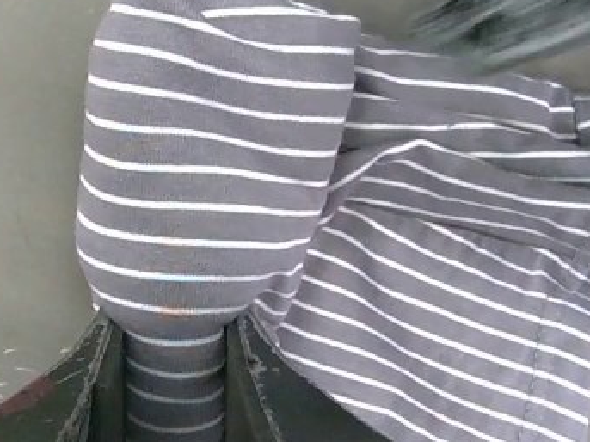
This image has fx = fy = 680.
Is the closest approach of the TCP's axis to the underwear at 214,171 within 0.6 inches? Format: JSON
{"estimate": false}
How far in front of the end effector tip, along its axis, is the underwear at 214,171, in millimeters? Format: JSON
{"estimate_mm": 9}
